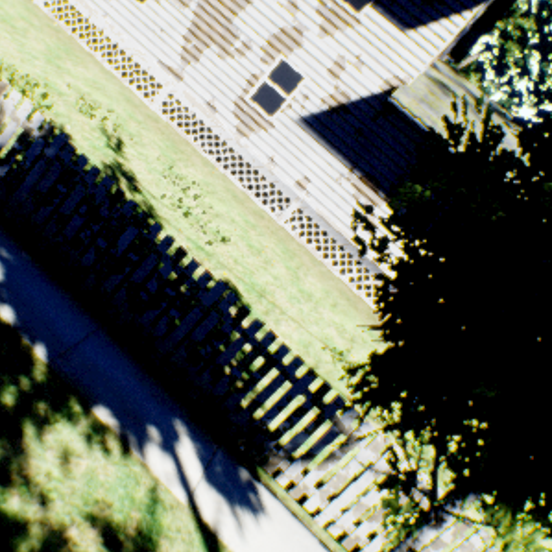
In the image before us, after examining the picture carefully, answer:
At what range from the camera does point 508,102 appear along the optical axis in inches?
1968

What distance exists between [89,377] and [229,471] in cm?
175

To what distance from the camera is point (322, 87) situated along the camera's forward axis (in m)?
15.6

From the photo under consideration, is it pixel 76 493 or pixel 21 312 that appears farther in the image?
pixel 21 312

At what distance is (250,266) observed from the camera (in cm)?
1211

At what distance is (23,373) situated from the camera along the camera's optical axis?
16.7ft

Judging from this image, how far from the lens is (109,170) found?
1052 cm

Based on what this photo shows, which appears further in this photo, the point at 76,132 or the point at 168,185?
the point at 168,185

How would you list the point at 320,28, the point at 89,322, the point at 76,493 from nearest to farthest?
the point at 76,493, the point at 89,322, the point at 320,28

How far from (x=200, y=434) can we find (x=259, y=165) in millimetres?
11160

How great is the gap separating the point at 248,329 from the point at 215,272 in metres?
4.05

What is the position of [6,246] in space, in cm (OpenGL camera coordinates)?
(-300, 34, -626)

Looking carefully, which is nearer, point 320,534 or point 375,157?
point 320,534

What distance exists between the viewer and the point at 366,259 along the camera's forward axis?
54.2ft

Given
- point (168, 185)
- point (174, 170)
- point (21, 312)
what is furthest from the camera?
point (174, 170)

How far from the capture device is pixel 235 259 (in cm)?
1179

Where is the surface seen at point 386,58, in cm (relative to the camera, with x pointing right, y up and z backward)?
(282, 573, -1518)

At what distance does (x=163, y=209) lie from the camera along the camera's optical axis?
36.1ft

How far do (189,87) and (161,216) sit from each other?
7.03 metres

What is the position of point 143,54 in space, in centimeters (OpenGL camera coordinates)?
(-386, 641, -1609)

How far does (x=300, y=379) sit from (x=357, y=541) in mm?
1862

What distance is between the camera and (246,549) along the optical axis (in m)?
5.63

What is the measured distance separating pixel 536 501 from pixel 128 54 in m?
15.9
